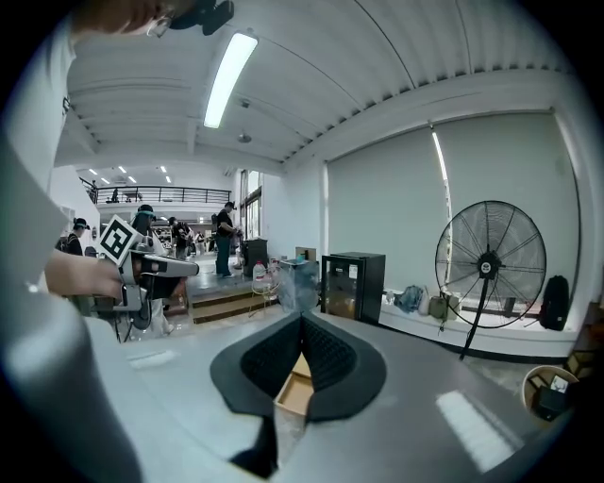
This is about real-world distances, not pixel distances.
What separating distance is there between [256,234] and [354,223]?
3954 mm

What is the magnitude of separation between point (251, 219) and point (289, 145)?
144.77 inches

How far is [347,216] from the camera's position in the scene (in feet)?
6.91

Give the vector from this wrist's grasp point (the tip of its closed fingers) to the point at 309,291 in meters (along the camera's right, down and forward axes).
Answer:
(0.126, 0.730, 2.090)

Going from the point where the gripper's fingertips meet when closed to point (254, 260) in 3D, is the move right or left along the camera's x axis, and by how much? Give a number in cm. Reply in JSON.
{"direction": "left", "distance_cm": 105.8}

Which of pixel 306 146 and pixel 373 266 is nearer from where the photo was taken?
pixel 373 266

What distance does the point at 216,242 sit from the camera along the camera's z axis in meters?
2.82

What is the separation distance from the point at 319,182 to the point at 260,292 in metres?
2.18

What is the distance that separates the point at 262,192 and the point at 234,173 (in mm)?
3844

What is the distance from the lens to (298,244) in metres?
2.76

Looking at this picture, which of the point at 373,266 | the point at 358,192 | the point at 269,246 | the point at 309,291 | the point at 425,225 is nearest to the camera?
the point at 373,266

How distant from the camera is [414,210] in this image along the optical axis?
137.9 cm

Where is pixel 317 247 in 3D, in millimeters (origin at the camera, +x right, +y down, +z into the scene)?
(268, 80, 2374)

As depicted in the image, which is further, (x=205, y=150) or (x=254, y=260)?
(x=254, y=260)

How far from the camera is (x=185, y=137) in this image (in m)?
1.59

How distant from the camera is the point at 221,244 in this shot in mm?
2861

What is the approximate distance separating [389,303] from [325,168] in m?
2.33

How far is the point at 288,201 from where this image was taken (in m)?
2.98

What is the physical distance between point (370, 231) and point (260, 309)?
6.866 feet

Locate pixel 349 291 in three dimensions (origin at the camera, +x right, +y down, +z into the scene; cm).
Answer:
(37.9, 38.8, 106.0)

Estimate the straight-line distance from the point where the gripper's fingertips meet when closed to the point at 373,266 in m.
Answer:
1.12

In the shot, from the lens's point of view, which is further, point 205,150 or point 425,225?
point 205,150

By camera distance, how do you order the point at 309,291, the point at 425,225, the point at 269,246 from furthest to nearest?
the point at 269,246 → the point at 309,291 → the point at 425,225

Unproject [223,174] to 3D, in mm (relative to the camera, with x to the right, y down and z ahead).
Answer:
(-3776, -3279, 5984)

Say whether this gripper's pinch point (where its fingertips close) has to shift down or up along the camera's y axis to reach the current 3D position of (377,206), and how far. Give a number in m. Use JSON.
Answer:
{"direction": "up", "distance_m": 0.542}

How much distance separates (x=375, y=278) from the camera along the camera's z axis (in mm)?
1088

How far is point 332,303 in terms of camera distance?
1205mm
